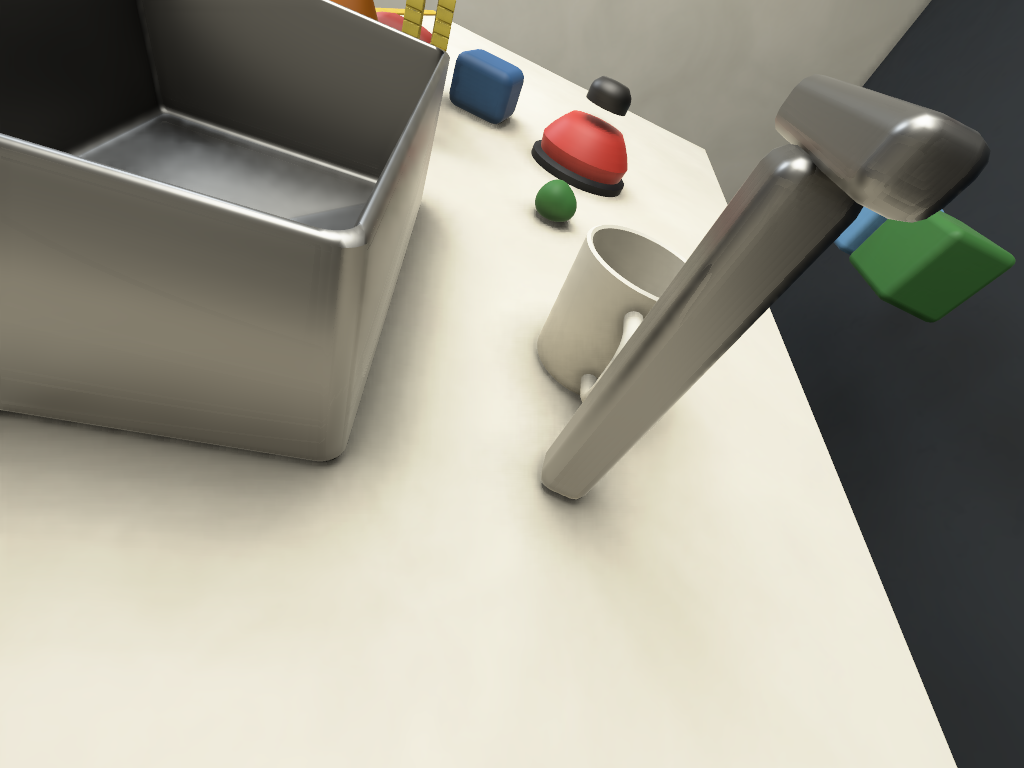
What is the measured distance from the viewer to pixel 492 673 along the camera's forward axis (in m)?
0.17

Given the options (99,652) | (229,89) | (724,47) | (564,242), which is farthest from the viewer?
(724,47)

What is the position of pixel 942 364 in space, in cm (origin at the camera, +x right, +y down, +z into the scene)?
(104.9, -4.8, 101.6)

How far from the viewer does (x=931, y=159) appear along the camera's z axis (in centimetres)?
7.9

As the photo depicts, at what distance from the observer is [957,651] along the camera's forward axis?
30.18 inches

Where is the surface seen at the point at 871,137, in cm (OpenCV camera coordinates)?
(7.4, -5.1, 8.6)

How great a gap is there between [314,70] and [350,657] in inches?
15.55

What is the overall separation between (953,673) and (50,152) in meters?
1.27

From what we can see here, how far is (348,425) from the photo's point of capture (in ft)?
0.62

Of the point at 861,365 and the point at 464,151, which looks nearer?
the point at 464,151

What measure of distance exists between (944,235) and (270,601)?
99.3 centimetres

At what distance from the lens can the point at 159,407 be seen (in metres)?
0.16

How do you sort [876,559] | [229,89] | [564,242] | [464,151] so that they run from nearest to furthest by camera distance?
[229,89]
[564,242]
[464,151]
[876,559]

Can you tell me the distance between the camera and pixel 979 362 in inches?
37.02

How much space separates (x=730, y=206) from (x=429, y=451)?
0.17m

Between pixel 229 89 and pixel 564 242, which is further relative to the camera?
pixel 564 242

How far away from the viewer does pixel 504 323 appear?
31.9 centimetres

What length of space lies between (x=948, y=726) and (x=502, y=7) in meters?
2.87

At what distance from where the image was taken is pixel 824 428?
4.159ft

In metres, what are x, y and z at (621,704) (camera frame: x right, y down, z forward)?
(0.045, 0.133, 0.173)

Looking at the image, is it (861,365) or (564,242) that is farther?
(861,365)

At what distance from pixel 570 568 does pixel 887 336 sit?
1462 millimetres

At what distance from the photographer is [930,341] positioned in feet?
3.51
